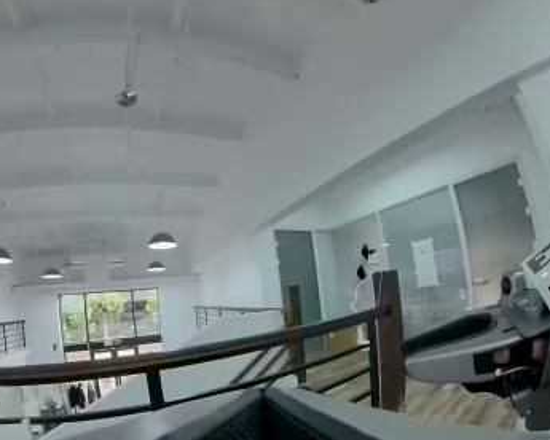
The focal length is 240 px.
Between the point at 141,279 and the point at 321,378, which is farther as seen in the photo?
the point at 141,279

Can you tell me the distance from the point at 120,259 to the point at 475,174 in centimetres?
782.4

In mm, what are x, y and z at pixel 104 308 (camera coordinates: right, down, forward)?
(-4690, 2247, 5390)

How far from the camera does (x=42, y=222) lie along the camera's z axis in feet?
14.660

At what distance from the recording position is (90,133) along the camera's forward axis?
315.4 centimetres

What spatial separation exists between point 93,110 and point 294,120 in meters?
2.739

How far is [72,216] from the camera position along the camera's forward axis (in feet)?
15.439

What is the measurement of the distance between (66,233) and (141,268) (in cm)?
232.5

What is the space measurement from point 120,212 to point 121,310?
2.718 meters

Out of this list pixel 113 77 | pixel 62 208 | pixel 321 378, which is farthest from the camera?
pixel 62 208

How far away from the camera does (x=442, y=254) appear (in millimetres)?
3200

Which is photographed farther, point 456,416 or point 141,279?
point 141,279

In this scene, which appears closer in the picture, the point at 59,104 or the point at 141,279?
the point at 59,104

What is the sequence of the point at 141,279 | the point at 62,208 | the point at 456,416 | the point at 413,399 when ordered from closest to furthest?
the point at 456,416 → the point at 413,399 → the point at 62,208 → the point at 141,279

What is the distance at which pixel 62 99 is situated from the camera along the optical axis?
2.469 meters

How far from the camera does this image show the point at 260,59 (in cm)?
259.1

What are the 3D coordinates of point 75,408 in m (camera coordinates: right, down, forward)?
(-6.824, 6.065, 4.993)

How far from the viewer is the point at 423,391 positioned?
1.998m

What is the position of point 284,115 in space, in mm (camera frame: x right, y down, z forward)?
(127, -1327, 3055)

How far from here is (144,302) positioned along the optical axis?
596.9 centimetres

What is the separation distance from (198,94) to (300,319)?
328.7 cm

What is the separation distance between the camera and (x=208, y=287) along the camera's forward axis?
6.440 metres

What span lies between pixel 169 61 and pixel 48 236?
593.4 cm
